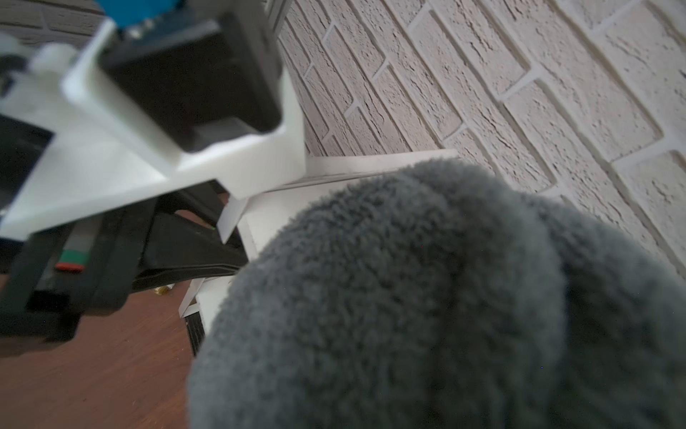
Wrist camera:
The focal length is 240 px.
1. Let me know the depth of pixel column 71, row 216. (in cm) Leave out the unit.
6.9
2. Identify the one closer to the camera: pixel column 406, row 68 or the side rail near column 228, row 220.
side rail near column 228, row 220
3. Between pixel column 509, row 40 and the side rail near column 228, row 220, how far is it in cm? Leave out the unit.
39.7
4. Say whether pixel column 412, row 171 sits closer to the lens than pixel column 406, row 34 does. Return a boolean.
true
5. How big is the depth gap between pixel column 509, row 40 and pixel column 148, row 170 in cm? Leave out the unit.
24.5
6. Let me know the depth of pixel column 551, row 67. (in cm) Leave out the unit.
29.4
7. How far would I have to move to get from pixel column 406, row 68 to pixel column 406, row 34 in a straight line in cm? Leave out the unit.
4.4
